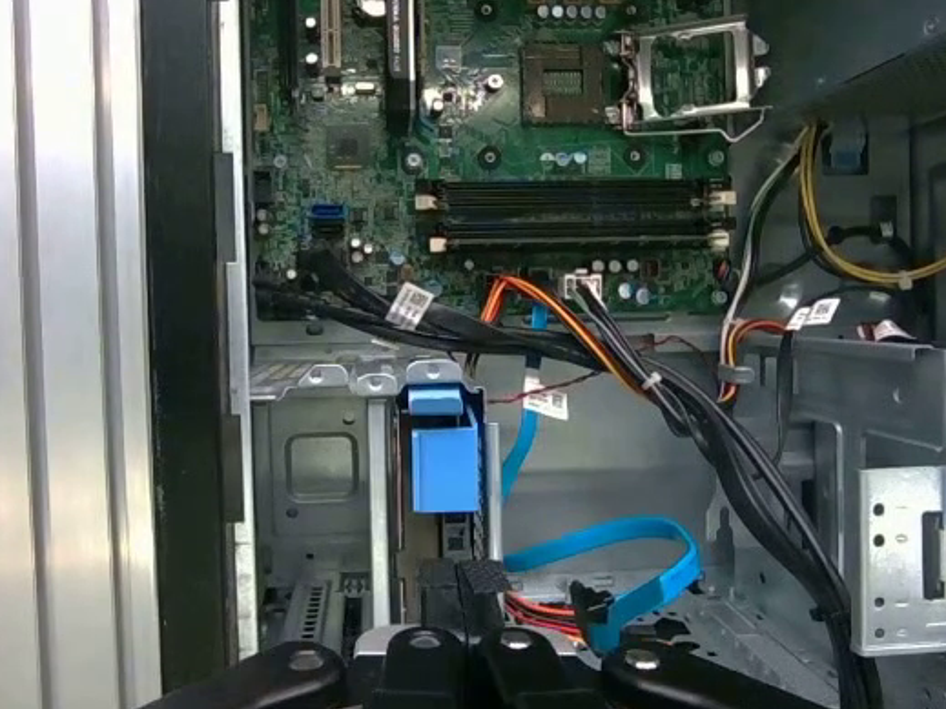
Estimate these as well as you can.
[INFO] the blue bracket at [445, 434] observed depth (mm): 225
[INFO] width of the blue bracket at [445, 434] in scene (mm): 21
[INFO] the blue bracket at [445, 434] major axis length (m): 0.04
